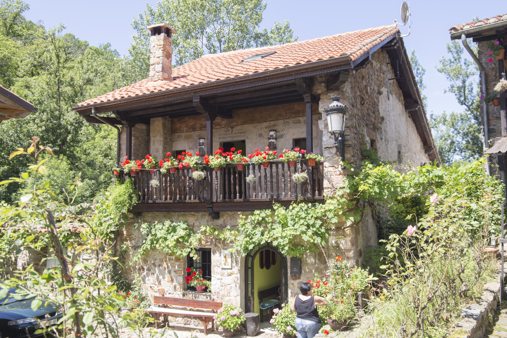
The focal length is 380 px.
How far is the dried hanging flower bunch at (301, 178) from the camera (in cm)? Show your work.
Endpoints: (292, 177), (308, 177)
Real size: about 30.2 cm
Apparent size = 308 - 292 = 16 px
Distance from the camera = focal length * real size / apparent size = 380 * 30.2 / 16 = 717.2 cm
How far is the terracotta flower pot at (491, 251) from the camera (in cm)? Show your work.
Endpoints: (484, 248), (498, 251)
Real size: about 28.1 cm
Apparent size = sqrt((498 - 484)^2 + (251 - 248)^2) = 14 px
Distance from the camera = focal length * real size / apparent size = 380 * 28.1 / 14 = 762.7 cm
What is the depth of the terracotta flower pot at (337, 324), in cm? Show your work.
Endpoints: (327, 322), (346, 326)
Real size: about 33.8 cm
Apparent size = sqrt((346 - 327)^2 + (326 - 322)^2) = 19 px
Distance from the camera = focal length * real size / apparent size = 380 * 33.8 / 19 = 676.0 cm
